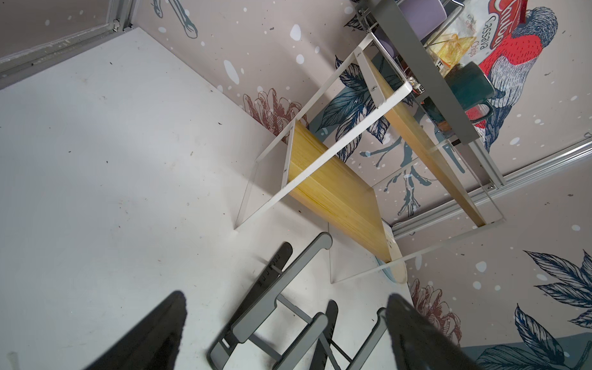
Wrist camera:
How far is the point at (226, 319) from where the picture was taken? Answer: 33.5 cm
The point at (142, 104) vs the point at (540, 220): is the first one nearer the camera? True or false? Answer: true
Say the depth of the point at (193, 351). Answer: 28.9 cm
how far is the point at (193, 351) from the point at (76, 241) in real life Answer: 19.8 cm
How far from the camera would you say the point at (76, 241) is? Answer: 25.7 cm
